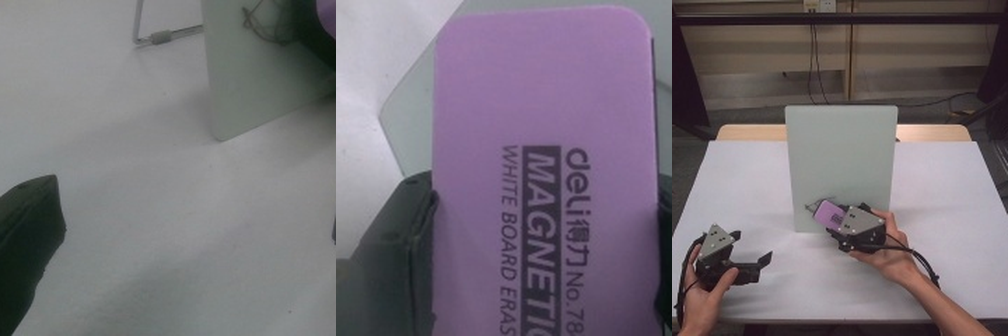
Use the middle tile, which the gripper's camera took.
Input: what is distance between the purple eraser at (547, 185) and point (473, 21)
1. 2.7 in
2. 1.5 in
Output: 2
Input: How much distance separates the camera from the purple eraser at (547, 185)?
1. 3.0 in
2. 12.6 in
3. 6.1 in
Output: 1
Input: How far off is point (627, 155) from whoever took this picture?
1. 3.0 in
2. 4.2 in
Output: 1
